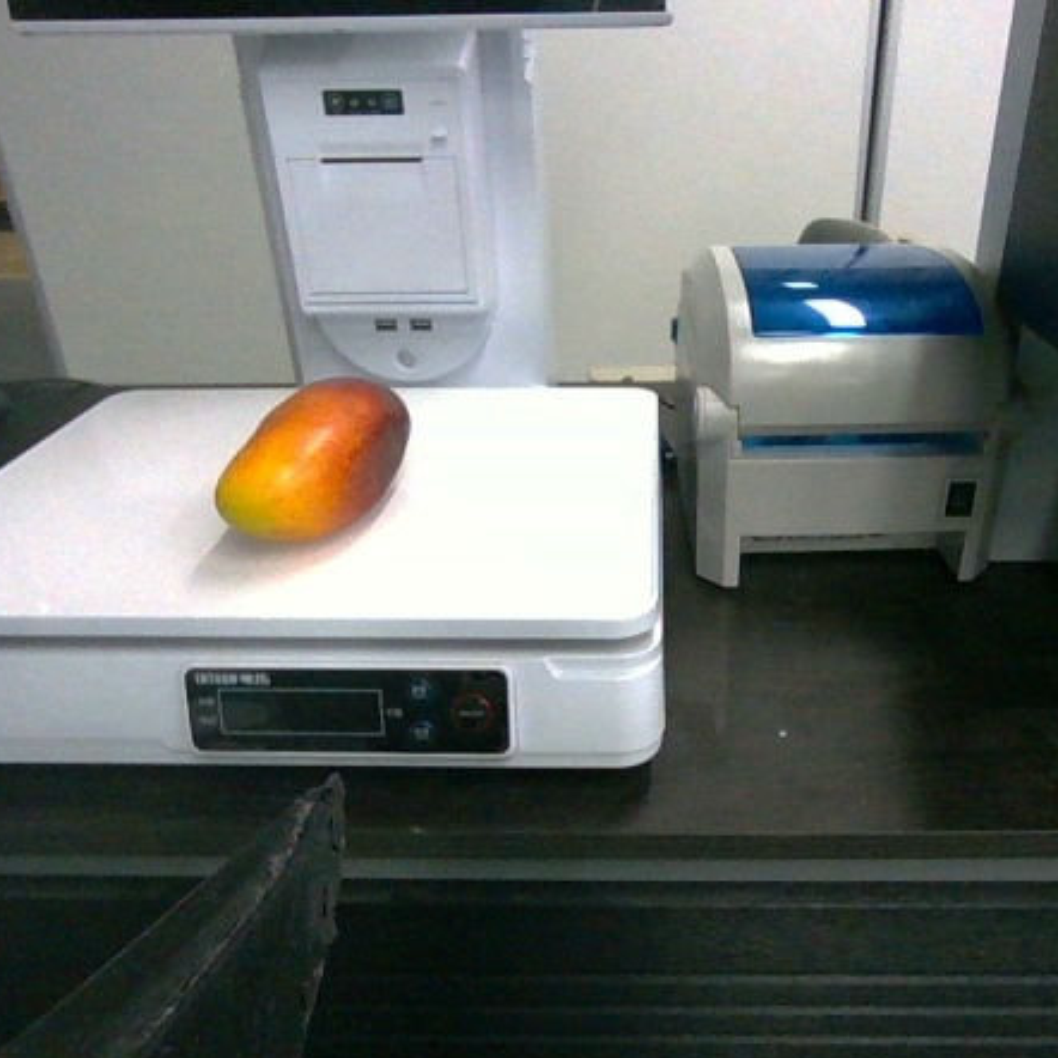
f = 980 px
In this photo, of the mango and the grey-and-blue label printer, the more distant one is the grey-and-blue label printer.
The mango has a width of 6.0 cm.
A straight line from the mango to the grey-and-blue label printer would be 26.7 cm long.
